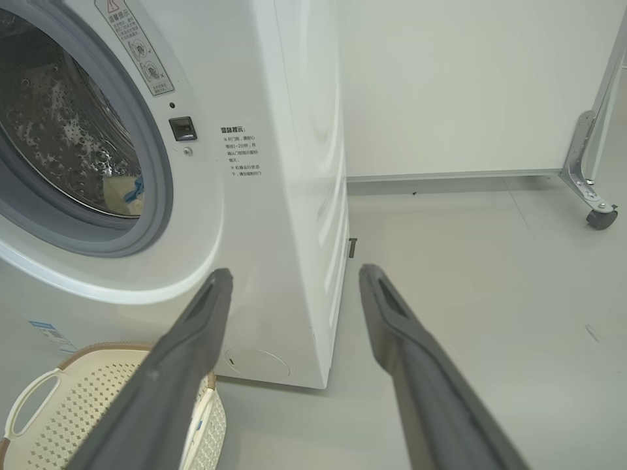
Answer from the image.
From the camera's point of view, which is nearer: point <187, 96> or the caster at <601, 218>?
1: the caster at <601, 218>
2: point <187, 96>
2
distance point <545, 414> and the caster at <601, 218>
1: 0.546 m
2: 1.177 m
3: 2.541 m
1
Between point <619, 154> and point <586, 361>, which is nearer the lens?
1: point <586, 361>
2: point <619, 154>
1
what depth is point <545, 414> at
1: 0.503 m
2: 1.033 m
1
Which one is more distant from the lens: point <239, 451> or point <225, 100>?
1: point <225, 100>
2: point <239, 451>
2
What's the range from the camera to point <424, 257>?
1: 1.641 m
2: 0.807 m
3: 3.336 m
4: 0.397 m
2
